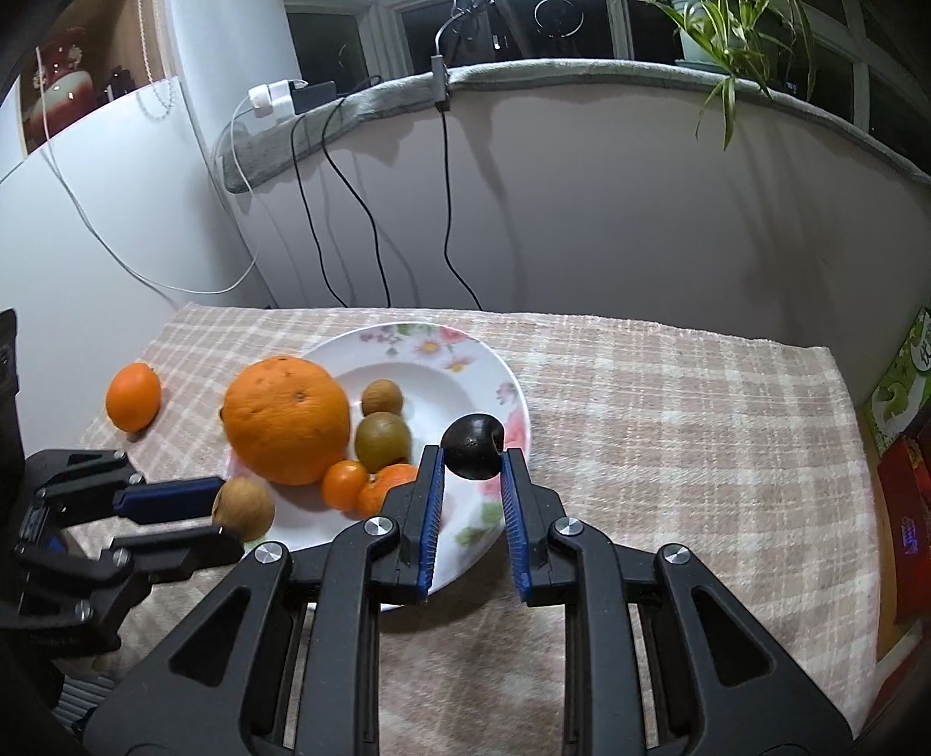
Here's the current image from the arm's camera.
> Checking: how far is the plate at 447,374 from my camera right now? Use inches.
8.4
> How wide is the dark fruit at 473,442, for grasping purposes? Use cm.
2.2
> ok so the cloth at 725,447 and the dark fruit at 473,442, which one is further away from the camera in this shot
cloth
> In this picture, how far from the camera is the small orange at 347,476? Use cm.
16.4
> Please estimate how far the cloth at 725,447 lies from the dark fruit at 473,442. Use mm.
154
